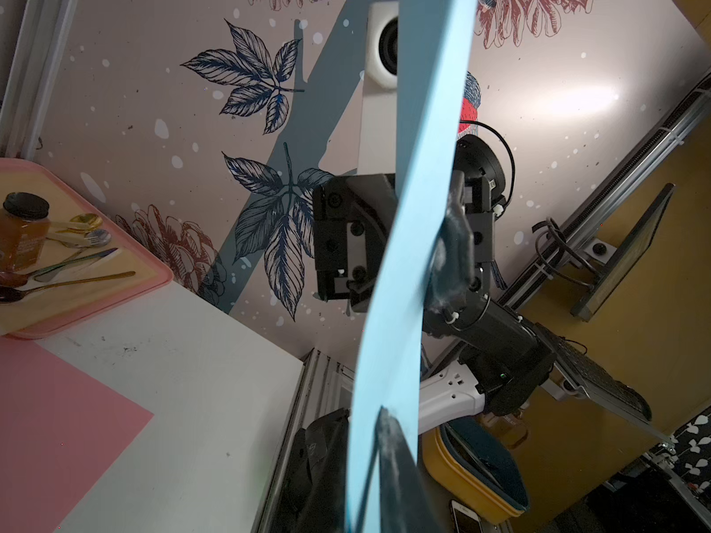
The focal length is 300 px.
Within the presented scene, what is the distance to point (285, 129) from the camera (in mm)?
592

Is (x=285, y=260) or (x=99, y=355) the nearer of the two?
(x=99, y=355)

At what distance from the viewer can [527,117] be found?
557 millimetres

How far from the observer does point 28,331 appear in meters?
0.418

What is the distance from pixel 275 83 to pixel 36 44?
42.2 cm

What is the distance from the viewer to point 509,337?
0.330 meters

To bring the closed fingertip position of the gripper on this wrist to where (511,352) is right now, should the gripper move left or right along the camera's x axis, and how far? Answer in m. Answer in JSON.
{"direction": "right", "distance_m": 0.178}

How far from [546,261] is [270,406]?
0.615m

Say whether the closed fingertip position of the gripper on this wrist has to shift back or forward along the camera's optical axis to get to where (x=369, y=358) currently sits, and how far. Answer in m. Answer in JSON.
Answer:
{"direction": "back", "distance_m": 0.023}

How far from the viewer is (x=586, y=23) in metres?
0.499

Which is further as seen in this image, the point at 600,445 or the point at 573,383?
the point at 600,445

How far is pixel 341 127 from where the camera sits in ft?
1.920

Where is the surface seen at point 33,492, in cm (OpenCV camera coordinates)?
(-32.7, 21.6, 32.1)

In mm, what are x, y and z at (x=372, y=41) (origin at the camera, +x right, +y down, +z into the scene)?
(8, -96, 134)

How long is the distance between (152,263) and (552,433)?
3.552 ft

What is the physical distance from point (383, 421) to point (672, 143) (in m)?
0.771

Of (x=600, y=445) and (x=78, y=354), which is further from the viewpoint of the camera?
(x=600, y=445)

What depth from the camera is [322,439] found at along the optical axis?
0.496 metres

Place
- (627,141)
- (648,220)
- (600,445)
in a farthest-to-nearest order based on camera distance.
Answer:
1. (600,445)
2. (627,141)
3. (648,220)

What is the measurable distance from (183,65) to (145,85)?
0.085 metres

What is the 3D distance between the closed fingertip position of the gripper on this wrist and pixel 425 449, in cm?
66.0

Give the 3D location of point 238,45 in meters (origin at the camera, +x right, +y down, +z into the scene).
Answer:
(-0.212, -0.378, 0.545)

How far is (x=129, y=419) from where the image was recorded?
418 mm

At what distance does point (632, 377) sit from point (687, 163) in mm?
509

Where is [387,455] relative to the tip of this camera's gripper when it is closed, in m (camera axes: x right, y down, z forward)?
(0.004, -0.007, -0.024)

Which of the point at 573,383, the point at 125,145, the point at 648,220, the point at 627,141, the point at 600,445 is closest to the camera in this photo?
the point at 648,220

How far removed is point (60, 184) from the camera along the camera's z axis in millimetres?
635
